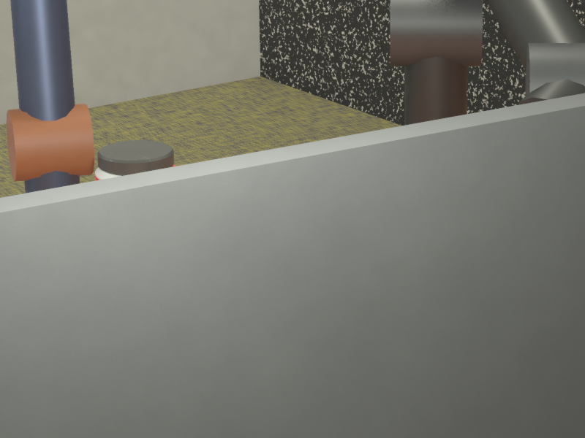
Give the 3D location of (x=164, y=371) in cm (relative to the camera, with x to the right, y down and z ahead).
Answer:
(-6.0, 7.2, 94.8)

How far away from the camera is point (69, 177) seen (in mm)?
1953

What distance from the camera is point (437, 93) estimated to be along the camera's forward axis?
7.136 feet

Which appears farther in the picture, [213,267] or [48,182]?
[48,182]

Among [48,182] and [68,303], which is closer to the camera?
[68,303]

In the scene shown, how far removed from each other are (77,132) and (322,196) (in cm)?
99.2

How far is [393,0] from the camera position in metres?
2.151

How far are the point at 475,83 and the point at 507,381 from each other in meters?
4.099

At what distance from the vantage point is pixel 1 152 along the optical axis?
5.228 metres

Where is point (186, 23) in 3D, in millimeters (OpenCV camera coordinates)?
(-301, -557, 5752)

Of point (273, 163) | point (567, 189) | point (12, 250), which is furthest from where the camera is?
point (567, 189)

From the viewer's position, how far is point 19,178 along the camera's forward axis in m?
1.941

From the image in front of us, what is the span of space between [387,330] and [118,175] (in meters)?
0.868

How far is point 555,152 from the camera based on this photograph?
1034 mm

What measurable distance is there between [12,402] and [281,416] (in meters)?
0.145

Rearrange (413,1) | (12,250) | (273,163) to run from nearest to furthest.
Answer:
(12,250) < (273,163) < (413,1)

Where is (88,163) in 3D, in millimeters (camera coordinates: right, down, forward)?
(-196, -53, 1944)

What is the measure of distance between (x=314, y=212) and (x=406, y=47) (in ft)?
3.953

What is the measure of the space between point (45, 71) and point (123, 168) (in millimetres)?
152

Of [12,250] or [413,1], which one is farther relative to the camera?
[413,1]

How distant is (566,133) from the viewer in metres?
1.035

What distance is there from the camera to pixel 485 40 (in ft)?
16.590

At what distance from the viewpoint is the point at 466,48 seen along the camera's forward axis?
215.0cm
